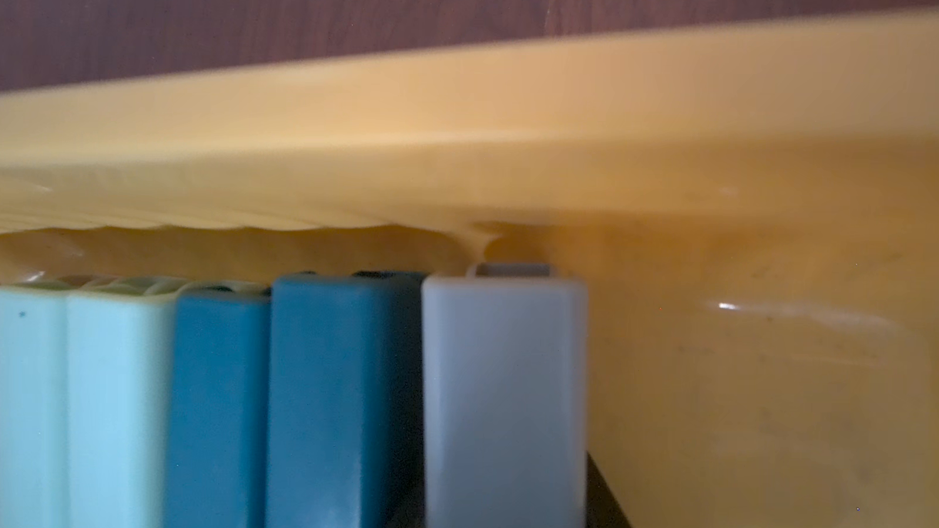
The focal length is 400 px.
Distance from the end of the fingers to the shallow yellow plastic storage tray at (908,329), please. -> 0.091 metres.
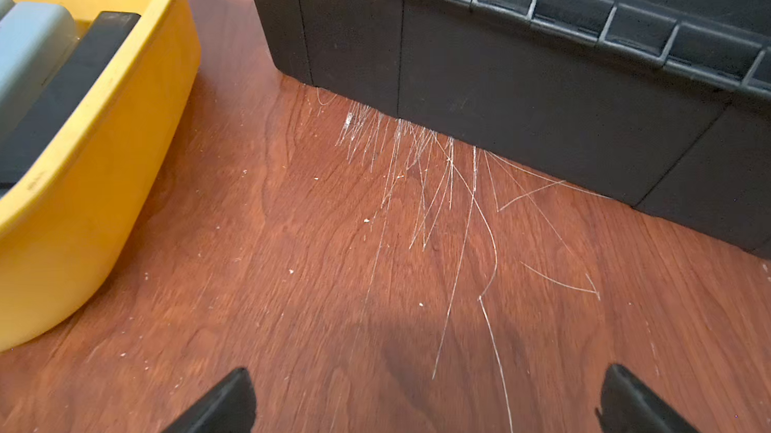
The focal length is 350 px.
Distance from the end of the fingers to the yellow storage box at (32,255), please. -> 0.134 metres.
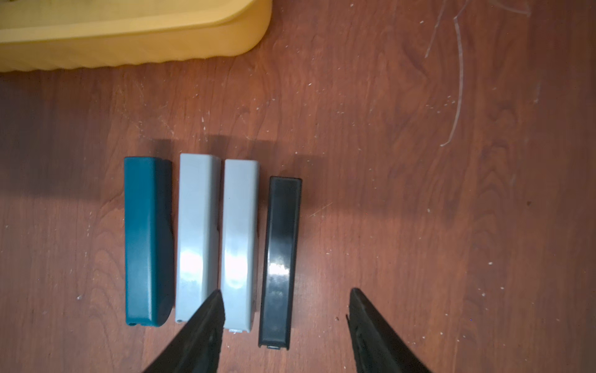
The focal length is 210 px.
Distance from the end of the fingers to the teal bar at (147,172), please. -> 0.158 metres.
